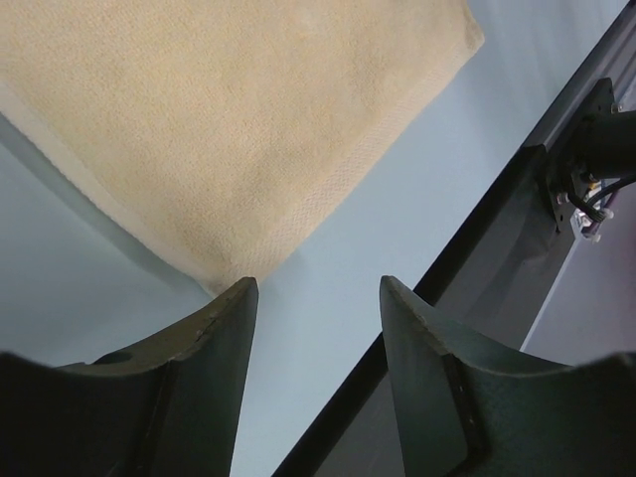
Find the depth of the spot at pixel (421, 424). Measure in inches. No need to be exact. approx. 4 in
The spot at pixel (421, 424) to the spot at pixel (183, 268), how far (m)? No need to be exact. approx. 0.10 m
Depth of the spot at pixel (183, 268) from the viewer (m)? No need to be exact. approx. 0.15 m
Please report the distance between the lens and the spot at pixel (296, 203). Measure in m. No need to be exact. approx. 0.18 m
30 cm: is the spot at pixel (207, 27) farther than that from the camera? no
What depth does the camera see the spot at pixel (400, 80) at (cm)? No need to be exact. approx. 22 cm
